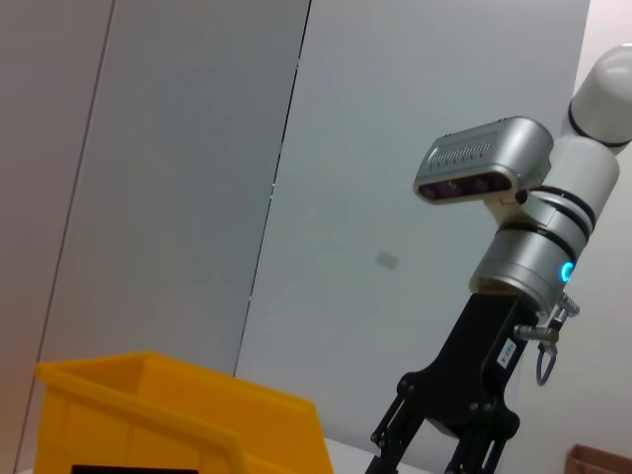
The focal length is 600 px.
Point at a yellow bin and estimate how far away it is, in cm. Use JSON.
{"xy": [143, 409], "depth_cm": 43.0}
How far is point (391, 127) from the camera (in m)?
0.91
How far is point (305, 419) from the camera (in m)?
0.53
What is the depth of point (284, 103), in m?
0.93
